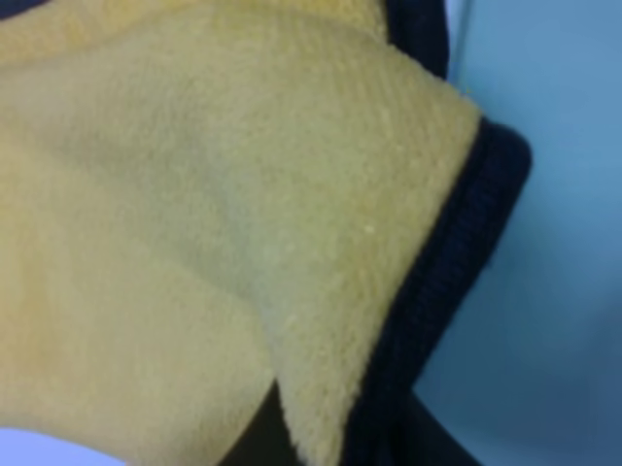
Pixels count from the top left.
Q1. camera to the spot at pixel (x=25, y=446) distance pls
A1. around 23.1cm

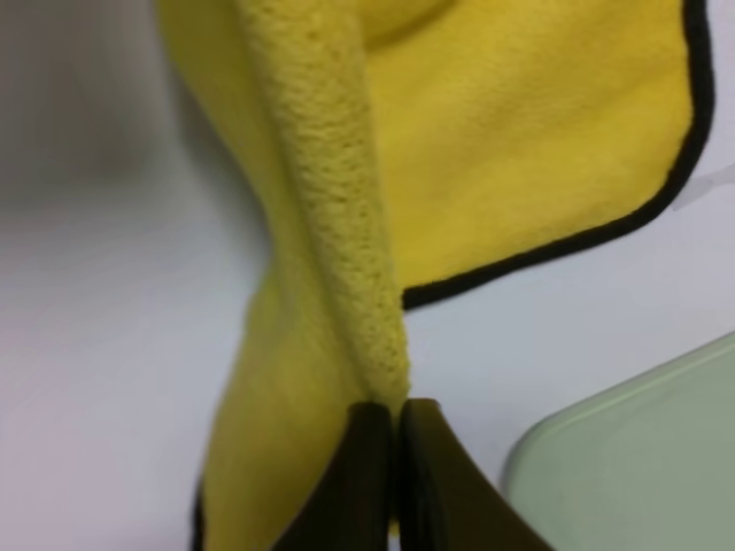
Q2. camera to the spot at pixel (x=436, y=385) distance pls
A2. around 27.7cm

